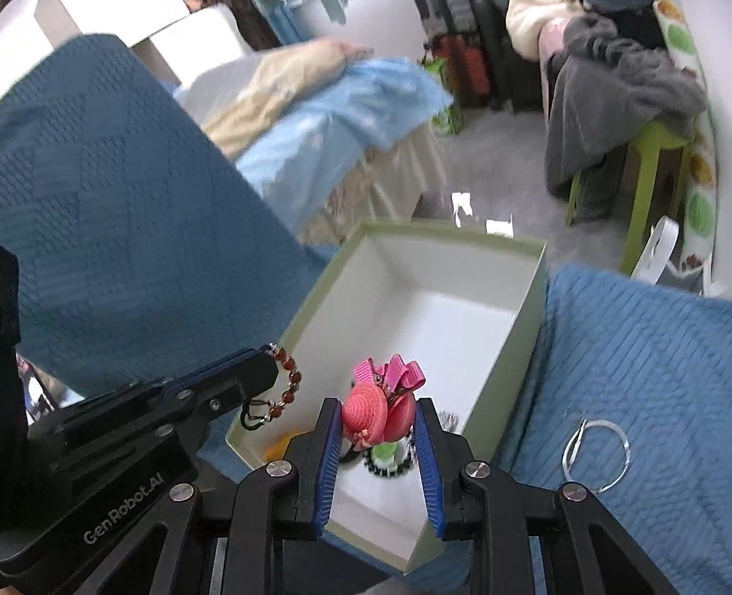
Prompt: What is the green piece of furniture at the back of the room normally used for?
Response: It is normally used for sitting on.

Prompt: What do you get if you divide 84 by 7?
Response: Dividing 84 by 7 gives 12.

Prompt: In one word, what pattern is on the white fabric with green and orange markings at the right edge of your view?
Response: Dots

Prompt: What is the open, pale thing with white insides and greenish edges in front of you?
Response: An open box

Prompt: how far between the spot at 618,285 and the spot at 408,218
Use centimeters. Reply in plain English.
Response: The 3D distance between the spot at 618,285 and the spot at 408,218 comes to 68.5 centimeters.

Prompt: Distance, the spot at 371,408 to the spot at 95,298 (centimeters)? Reply in plain English.
Response: The distance of the spot at 371,408 from the spot at 95,298 is about 32.7 centimeters.

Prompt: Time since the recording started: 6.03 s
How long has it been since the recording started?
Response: 6.03 seconds

